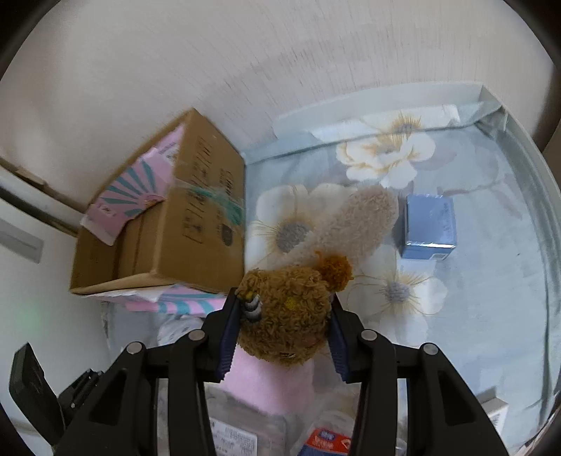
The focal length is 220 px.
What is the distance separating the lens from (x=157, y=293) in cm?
12.9

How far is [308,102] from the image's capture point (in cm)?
17.9

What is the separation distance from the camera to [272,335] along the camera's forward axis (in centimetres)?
9.3

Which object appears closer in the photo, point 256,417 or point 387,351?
point 387,351

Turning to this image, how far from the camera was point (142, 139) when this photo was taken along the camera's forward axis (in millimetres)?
196

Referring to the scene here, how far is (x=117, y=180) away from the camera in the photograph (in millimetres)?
227

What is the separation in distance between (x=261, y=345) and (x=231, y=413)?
12.2 cm

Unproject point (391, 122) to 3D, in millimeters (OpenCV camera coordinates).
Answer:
(110, -112, 175)

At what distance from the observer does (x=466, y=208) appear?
5.09 inches

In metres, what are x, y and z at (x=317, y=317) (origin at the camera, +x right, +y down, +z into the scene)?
(0.016, 0.037, 0.091)

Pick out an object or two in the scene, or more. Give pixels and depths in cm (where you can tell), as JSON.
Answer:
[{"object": "floral sheet", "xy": [473, 281]}, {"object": "pink cloth", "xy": [270, 388]}, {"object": "brown plush toy", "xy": [286, 323], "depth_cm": 9.2}]

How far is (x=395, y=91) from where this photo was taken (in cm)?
15.3

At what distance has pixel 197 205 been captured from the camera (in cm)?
15.1

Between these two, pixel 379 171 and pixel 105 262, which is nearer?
pixel 379 171

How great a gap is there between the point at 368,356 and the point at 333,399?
98 mm

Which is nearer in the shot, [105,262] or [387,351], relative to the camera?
[387,351]

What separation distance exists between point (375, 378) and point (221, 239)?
0.481 feet

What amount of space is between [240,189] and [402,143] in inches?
6.80
